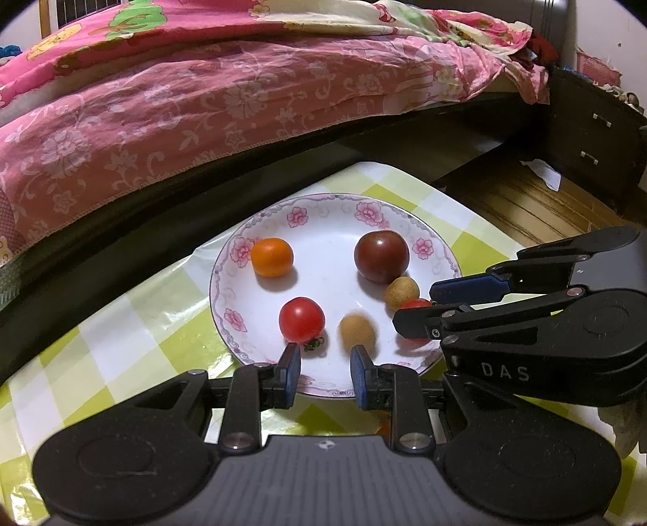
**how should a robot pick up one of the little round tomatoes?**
close the fingers gently around its sides so it doesn't get squashed or roll away.

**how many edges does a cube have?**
twelve

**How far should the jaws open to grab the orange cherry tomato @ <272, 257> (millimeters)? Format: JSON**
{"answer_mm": 32}

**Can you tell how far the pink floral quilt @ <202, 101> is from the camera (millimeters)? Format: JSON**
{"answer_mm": 201}

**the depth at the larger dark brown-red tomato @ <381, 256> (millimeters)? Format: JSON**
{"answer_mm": 210}

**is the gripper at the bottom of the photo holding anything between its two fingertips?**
no, nothing between them

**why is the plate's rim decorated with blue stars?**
it isn't, it has pink flowers

